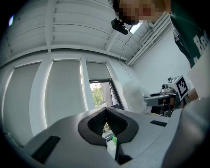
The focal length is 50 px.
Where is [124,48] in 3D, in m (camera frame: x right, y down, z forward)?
(0.788, -1.414, 1.678)

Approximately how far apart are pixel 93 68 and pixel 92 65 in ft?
0.339

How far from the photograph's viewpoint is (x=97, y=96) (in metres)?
1.465

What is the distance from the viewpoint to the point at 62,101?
0.665 meters

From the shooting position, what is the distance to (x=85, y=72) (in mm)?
920

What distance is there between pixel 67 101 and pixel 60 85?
345 millimetres

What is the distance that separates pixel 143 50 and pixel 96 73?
2.144 meters

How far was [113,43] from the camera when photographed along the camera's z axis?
1.411m

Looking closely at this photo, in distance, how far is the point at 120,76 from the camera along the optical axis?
134.5cm

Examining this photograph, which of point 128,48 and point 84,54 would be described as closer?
point 84,54

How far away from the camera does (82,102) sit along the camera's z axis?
810mm

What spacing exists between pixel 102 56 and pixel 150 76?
2.111 meters

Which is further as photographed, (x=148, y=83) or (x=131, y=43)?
(x=148, y=83)

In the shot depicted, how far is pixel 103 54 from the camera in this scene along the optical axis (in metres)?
1.593

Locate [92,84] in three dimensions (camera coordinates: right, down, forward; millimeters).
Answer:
(-331, 11, 1280)

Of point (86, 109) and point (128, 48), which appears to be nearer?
point (86, 109)

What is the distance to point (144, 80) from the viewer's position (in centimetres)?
187.1

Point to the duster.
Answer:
[133,98]
